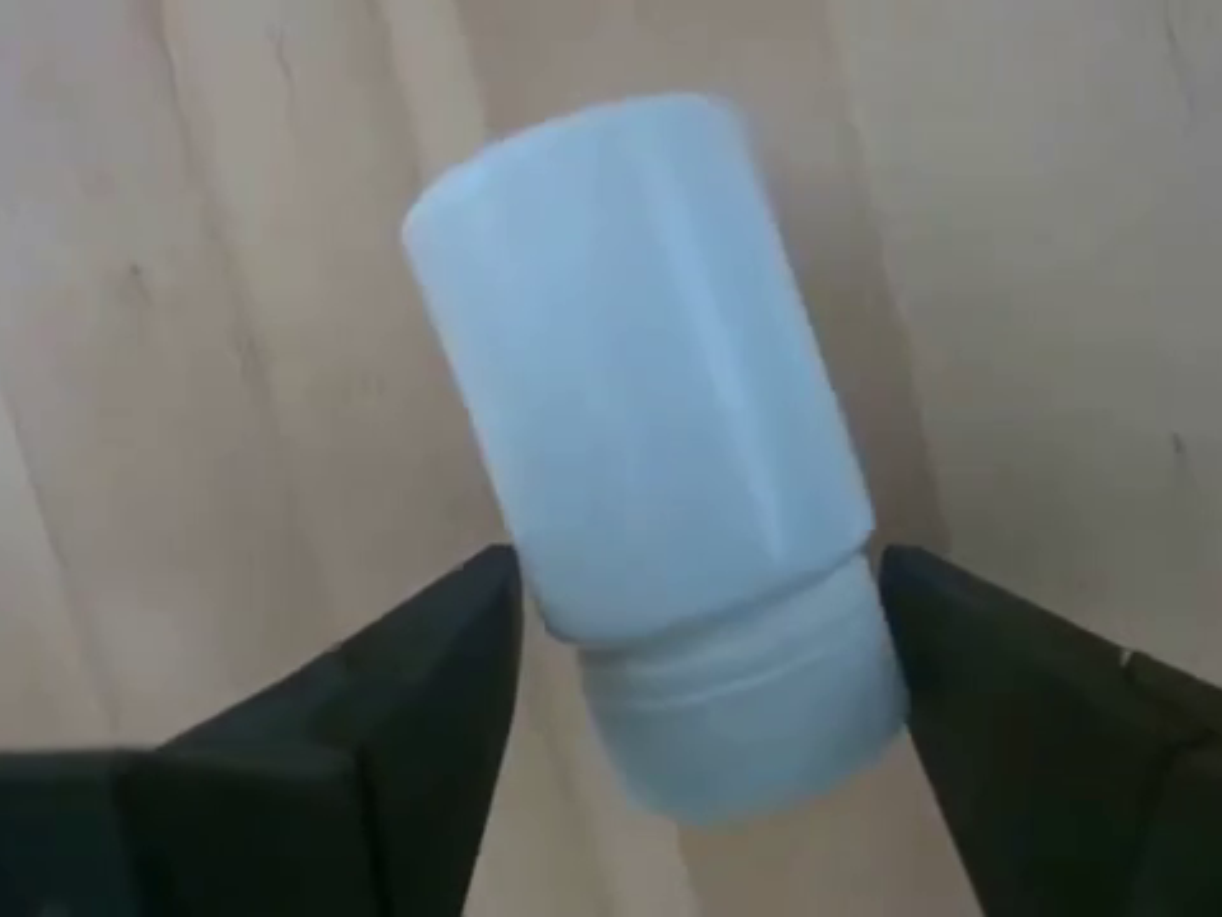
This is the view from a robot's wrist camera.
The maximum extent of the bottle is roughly 7.8 cm.
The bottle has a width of 4.1 cm.
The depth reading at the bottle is 8.7 cm.
